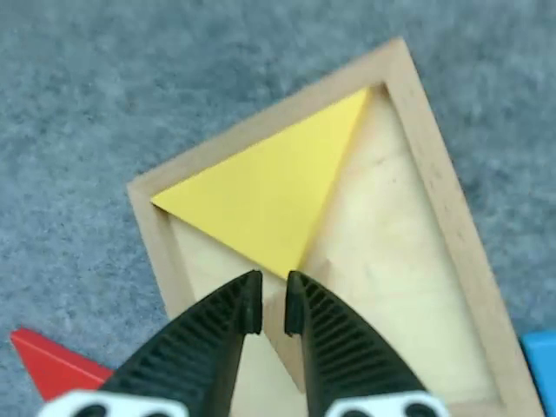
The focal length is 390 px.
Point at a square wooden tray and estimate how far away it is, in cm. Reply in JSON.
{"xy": [396, 248], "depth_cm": 12.9}
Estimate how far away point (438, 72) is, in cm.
12.2
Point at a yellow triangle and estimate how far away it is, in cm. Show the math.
Pixel: (259, 201)
Opposite edges: (259, 142), (310, 242)
Size in pixels = √((310 - 259)² + (242 - 142)²) = 112 px
Real size ≈ 3.9 cm
Depth = focal length · real size / size in pixels = 390 · 3.9 / 112 = 13.6 cm
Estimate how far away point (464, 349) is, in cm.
12.3
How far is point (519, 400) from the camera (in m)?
0.112
